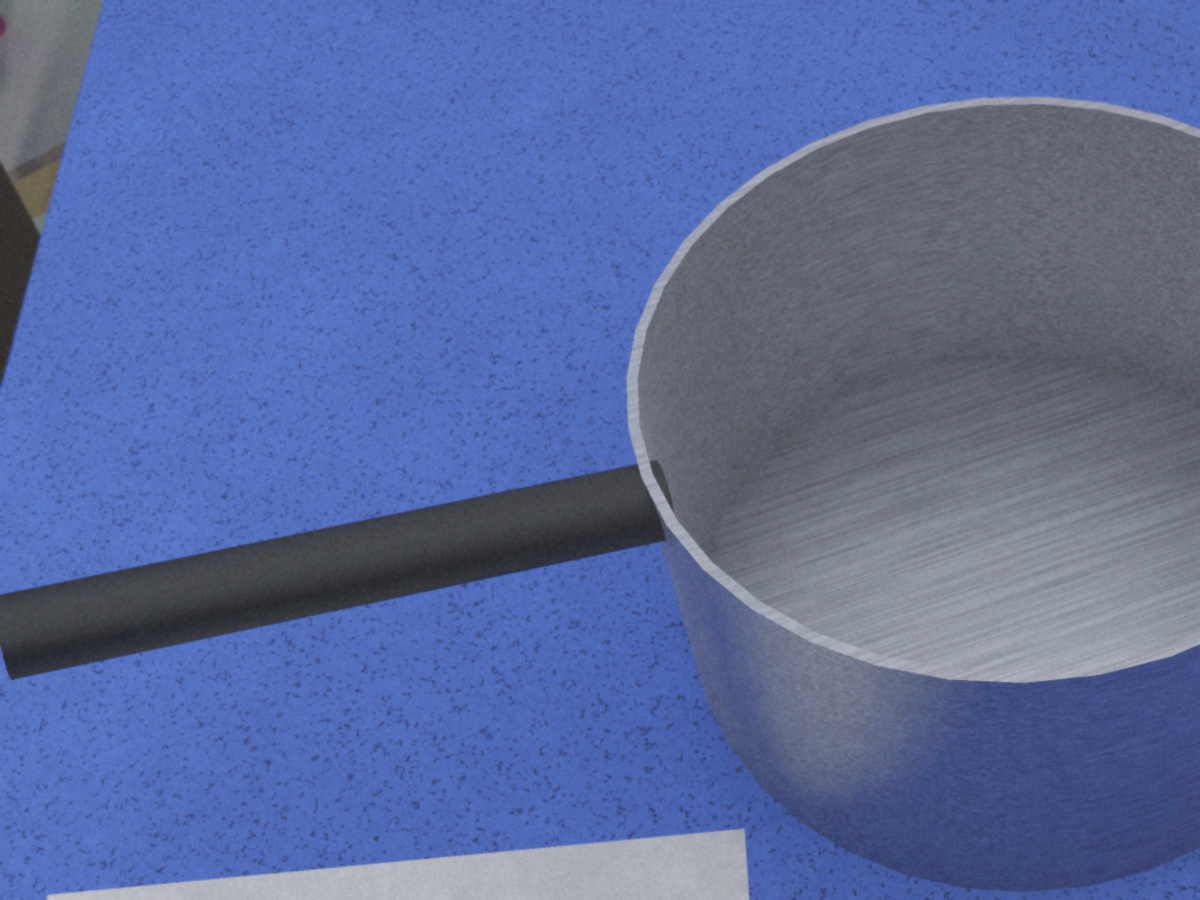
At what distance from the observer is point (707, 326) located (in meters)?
0.611

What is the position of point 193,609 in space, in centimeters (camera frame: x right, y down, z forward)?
(-10.1, 4.0, 51.3)

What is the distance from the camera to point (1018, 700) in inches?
19.21

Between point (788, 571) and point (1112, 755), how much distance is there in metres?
0.156

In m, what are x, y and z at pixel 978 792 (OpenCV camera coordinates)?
(0.097, 0.088, 0.528)

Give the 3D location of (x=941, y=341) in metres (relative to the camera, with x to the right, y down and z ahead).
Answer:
(0.112, -0.036, 0.679)

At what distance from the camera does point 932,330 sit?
2.211 feet

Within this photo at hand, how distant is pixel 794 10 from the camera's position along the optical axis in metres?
0.817

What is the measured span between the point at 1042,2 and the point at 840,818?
36.9 cm

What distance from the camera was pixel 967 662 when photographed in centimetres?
61.5

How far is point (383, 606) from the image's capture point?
669 millimetres

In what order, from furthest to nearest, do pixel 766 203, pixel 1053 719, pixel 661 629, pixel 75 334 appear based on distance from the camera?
1. pixel 75 334
2. pixel 661 629
3. pixel 766 203
4. pixel 1053 719

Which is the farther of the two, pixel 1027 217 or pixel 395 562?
pixel 1027 217

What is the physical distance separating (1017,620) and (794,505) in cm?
8.2

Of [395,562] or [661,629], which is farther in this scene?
[661,629]

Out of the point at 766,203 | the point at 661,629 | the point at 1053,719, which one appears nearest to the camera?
the point at 1053,719

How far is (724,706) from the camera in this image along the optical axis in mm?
589

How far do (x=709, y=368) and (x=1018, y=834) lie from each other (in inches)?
6.57

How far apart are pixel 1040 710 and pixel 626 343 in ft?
0.883

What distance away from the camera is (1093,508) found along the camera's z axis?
642 millimetres

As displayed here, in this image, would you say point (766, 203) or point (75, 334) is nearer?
point (766, 203)

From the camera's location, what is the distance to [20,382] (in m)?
0.760

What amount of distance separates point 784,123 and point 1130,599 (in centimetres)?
24.8
